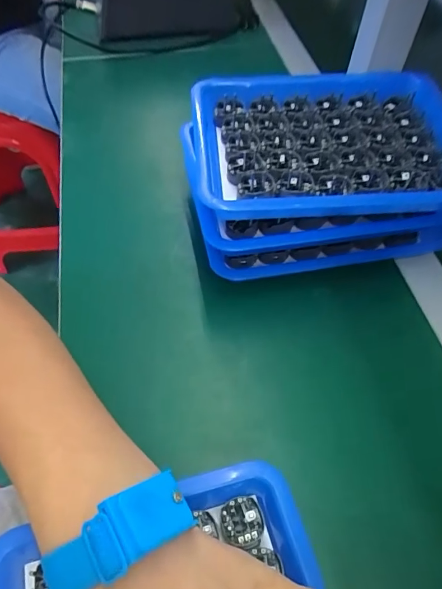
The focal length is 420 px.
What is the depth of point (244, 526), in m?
0.241
